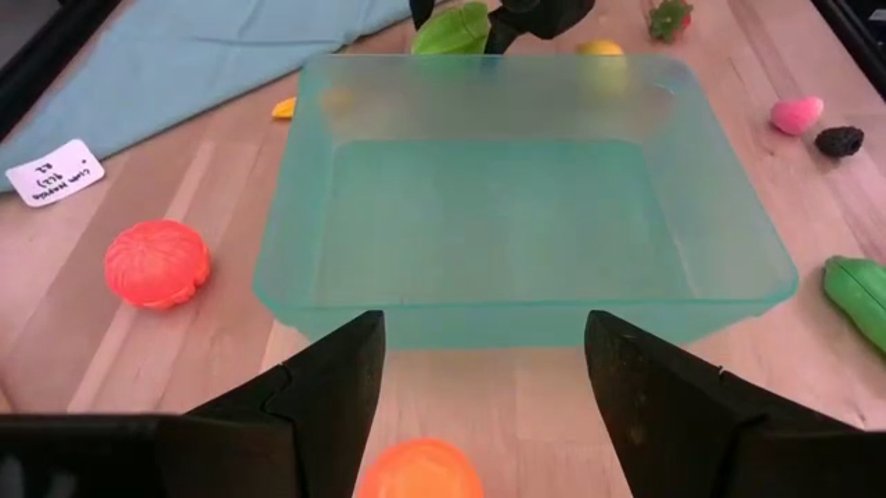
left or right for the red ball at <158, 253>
That's left.
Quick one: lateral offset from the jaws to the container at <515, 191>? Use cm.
Close to 3.7 centimeters to the right.
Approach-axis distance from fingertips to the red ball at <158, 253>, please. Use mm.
The red ball at <158, 253>: 131 millimeters.
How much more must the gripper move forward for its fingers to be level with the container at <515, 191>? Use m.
0.216 meters.
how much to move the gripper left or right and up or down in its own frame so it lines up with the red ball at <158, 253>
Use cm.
Move the gripper 16.8 centimeters to the left and 2.7 centimeters down.
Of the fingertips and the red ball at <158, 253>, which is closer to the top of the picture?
The red ball at <158, 253> is closer to the top edge than the fingertips.
